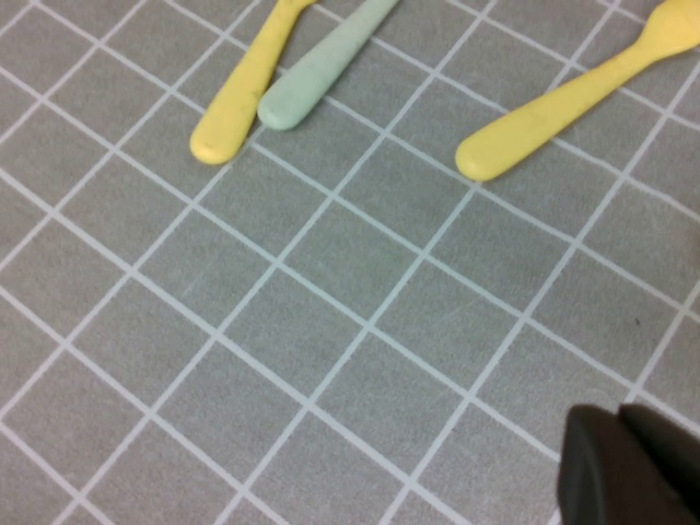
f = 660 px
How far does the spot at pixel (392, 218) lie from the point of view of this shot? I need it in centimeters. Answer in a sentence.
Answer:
From where the picture was taken, the spot at pixel (392, 218) is about 27.7 centimeters away.
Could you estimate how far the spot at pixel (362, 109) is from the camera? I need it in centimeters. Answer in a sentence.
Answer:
The spot at pixel (362, 109) lies at roughly 29.7 centimeters from the camera.
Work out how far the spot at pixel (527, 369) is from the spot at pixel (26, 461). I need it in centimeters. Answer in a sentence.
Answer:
The direct distance between the spot at pixel (527, 369) and the spot at pixel (26, 461) works out to 19.1 centimeters.
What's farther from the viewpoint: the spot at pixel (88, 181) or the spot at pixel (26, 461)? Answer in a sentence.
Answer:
Between the spot at pixel (26, 461) and the spot at pixel (88, 181), the one that lies farther from the camera is the spot at pixel (88, 181).
